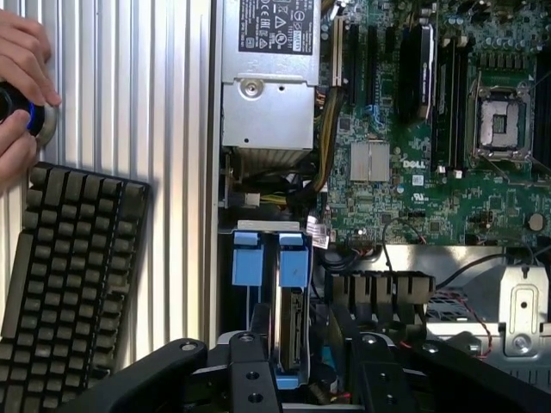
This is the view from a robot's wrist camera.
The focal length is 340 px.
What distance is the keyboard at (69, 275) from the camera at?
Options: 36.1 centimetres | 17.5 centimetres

36.1 centimetres

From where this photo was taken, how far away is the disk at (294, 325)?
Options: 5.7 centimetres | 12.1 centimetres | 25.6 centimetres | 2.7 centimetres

25.6 centimetres

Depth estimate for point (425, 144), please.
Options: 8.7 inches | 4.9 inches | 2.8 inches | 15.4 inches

15.4 inches

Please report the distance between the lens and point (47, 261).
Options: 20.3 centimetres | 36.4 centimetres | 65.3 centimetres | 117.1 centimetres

36.4 centimetres

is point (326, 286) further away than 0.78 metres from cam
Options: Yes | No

No

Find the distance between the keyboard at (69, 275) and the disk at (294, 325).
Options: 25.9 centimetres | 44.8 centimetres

25.9 centimetres

